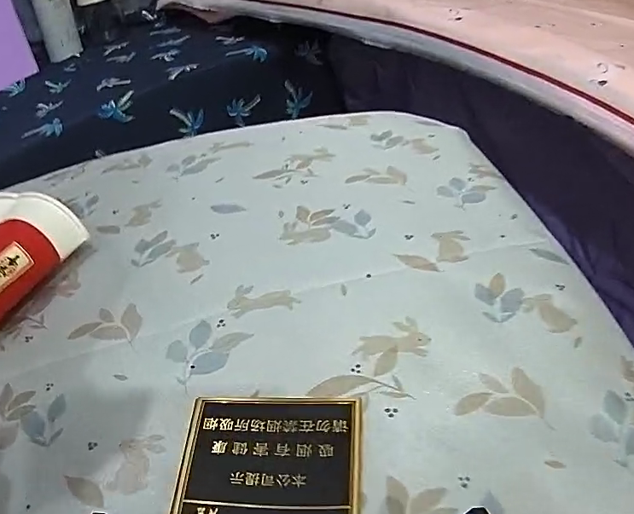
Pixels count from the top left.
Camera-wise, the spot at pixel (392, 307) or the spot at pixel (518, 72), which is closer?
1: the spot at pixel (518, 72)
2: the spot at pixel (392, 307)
2
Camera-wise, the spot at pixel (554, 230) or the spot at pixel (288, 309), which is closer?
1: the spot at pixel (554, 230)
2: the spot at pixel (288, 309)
2
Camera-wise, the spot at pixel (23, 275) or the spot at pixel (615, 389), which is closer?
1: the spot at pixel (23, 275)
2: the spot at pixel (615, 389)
2
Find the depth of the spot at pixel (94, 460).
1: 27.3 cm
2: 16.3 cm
2
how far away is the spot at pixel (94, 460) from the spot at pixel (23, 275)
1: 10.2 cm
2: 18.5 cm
1
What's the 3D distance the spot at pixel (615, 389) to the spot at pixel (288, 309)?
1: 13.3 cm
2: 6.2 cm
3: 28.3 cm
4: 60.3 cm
1
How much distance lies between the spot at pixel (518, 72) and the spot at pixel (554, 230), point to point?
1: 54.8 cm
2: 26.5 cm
2
